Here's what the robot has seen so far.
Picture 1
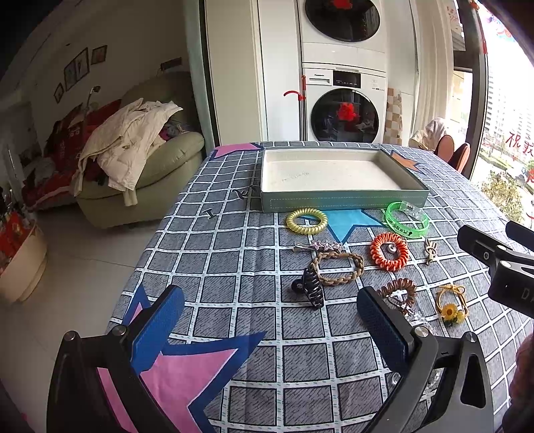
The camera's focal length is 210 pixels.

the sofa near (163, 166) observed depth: 895 mm.
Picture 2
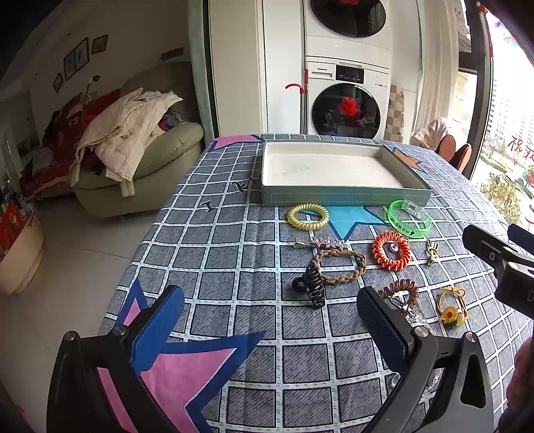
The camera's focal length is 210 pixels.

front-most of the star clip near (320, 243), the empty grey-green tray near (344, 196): The star clip.
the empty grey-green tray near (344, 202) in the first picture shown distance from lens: 293 mm.
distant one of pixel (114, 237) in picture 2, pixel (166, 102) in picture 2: Pixel (114, 237) in picture 2.
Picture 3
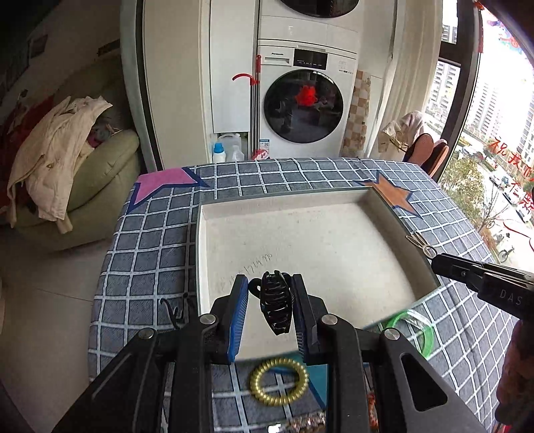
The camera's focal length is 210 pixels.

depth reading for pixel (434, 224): 325 mm.
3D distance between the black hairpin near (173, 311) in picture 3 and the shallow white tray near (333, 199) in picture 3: 291 mm.
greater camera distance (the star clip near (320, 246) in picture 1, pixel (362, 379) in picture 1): The star clip near (320, 246) in picture 1.
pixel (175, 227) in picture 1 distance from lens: 303 mm.
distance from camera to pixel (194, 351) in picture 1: 156 mm.
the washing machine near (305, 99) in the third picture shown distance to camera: 1043 mm.
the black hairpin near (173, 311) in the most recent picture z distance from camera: 206 mm.
